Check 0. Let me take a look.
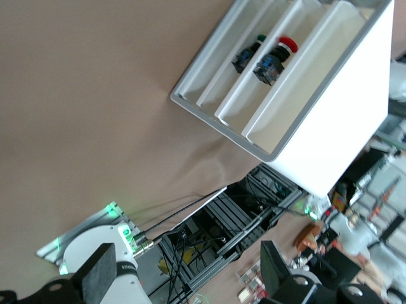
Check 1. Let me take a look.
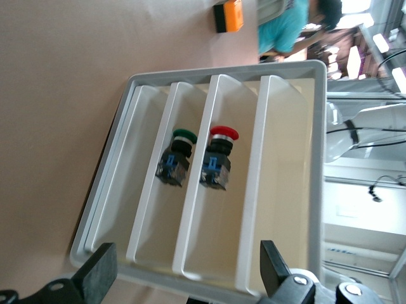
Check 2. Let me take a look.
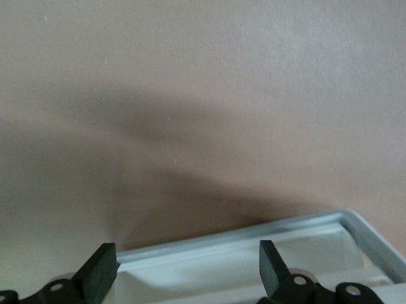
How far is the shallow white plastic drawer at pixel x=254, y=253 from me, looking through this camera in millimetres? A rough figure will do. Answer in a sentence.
The shallow white plastic drawer at pixel x=254, y=253 is at a depth of 258 mm.

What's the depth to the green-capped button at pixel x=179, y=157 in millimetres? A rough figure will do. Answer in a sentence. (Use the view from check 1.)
The green-capped button at pixel x=179, y=157 has a depth from the camera of 333 mm.

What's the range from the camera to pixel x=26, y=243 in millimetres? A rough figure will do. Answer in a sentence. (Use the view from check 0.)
Pixel x=26, y=243 has a depth from the camera of 516 mm.

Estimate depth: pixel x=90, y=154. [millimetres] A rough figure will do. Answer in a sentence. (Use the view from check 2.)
The estimated depth of pixel x=90, y=154 from the camera is 265 mm.

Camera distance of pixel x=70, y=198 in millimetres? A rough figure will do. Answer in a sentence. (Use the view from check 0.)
Pixel x=70, y=198 is at a depth of 523 mm.

